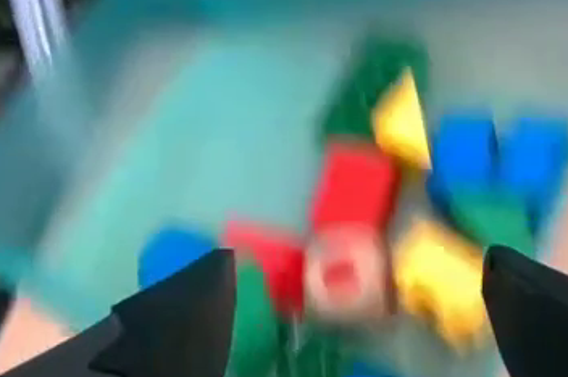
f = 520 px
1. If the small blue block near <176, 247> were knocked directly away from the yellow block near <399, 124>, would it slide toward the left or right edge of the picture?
left
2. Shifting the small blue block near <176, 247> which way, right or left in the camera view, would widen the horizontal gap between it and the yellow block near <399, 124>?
left
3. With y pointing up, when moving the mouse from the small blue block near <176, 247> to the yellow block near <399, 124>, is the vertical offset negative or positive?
positive
